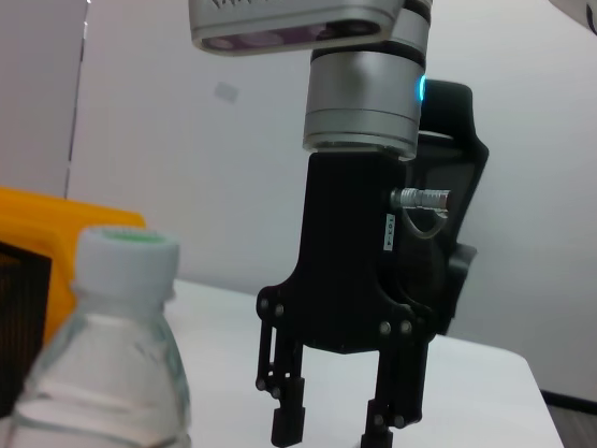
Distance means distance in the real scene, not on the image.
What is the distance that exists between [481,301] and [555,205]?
0.443 meters

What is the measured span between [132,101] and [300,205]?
0.260 meters

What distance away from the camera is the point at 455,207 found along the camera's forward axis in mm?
2220

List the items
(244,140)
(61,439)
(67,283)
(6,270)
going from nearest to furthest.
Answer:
(61,439)
(6,270)
(67,283)
(244,140)

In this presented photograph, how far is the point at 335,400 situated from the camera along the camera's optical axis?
0.554 m

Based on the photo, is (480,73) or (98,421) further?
(480,73)

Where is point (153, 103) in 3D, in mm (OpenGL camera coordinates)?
(-192, 159, -862)

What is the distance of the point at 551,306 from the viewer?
8.172 ft

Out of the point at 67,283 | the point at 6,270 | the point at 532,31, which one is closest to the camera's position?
the point at 6,270

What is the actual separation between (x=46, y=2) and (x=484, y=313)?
6.883ft

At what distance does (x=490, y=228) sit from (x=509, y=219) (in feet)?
0.246

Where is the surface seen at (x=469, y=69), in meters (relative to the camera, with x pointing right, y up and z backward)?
(0.612, 0.554, -2.372)

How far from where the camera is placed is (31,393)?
0.648 feet

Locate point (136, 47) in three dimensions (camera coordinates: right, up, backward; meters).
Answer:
(-0.210, 0.229, -0.852)

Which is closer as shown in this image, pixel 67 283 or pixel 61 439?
pixel 61 439

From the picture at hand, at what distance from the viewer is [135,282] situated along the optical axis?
197 mm

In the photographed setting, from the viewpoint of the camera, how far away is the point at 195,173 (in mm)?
872

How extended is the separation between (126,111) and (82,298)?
27.76 inches

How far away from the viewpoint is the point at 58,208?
620 mm

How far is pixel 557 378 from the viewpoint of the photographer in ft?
8.321

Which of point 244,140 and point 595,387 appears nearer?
point 244,140

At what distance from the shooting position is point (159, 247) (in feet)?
0.657

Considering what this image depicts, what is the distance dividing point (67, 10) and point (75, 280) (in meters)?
0.710
